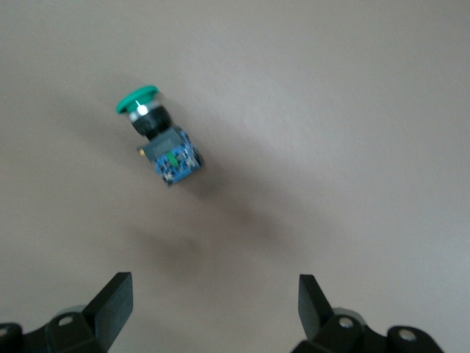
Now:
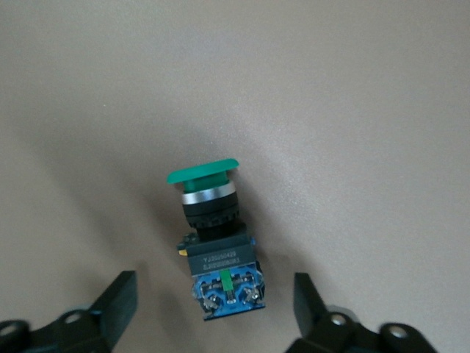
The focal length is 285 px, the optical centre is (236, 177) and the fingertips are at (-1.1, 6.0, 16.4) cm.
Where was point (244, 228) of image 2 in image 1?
[171, 123]
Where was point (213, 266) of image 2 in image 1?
[160, 152]
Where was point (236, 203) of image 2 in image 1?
[162, 111]
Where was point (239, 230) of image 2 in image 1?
[167, 125]
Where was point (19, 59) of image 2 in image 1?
out of view
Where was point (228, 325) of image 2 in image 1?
[185, 188]
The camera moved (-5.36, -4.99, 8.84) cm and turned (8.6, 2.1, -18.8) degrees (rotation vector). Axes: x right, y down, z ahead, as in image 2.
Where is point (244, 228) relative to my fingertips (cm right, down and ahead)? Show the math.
Same point in image 1: (171, 123)
Lens distortion: small
Corrected for the turn = (171, 123) rotated by (-8.6, -2.1, 18.8) degrees = (175, 146)
Shift in y = 146 - 228 = -82 px
Pixels from centre = 146 - 177 = -31 px
Depth = (focal length * move down - pixels from centre * move ahead) / shift = (285 * (-4.99) - (-31) * 8.84) / (-82) = (-1422.15 - (-274.04)) / (-82) = -1148.11 / (-82) = 14.0 cm
Right of the camera = (x - centre x) * depth / focal length = (244 - 236) * 14.0 / 285 = 0.4 cm
Down from the camera = (y - centre y) * depth / focal length = (228 - 177) * 14.0 / 285 = 2.5 cm
Offset = (right, down, depth) - fingertips = (0.4, 2.5, 14.0) - (-1.1, 6.0, 16.4) = (1.5, -3.5, -2.4) cm
Between the fingers? no
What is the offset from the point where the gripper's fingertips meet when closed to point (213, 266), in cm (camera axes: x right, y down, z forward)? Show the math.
Same point in image 1: (160, 152)
Lens distortion: small
Corrected for the turn = (160, 152) rotated by (-8.6, -2.1, 18.8) degrees = (155, 169)
Shift in y = 169 - 266 = -97 px
Pixels from centre = 169 - 177 = -8 px
Depth = (focal length * move down - pixels from centre * move ahead) / shift = (285 * (-4.99) - (-8) * 8.84) / (-97) = (-1422.15 - (-70.72)) / (-97) = -1351.43 / (-97) = 13.9 cm
Right of the camera = (x - centre x) * depth / focal length = (213 - 236) * 13.9 / 285 = -1.1 cm
Down from the camera = (y - centre y) * depth / focal length = (266 - 177) * 13.9 / 285 = 4.3 cm
Offset = (right, down, depth) - fingertips = (-1.1, 4.3, 13.9) - (-1.1, 6.0, 16.4) = (0.0, -1.7, -2.5) cm
Between the fingers? no
